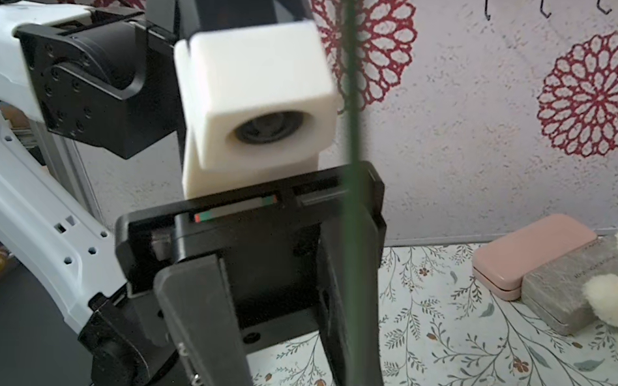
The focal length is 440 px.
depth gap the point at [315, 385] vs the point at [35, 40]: 22.0 cm
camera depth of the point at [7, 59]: 26.2 cm
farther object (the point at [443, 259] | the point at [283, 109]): The point at [443, 259]
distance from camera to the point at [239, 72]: 9.7 cm
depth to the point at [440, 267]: 58.1 cm
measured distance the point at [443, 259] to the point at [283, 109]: 53.7 cm
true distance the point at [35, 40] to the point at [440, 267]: 49.7 cm
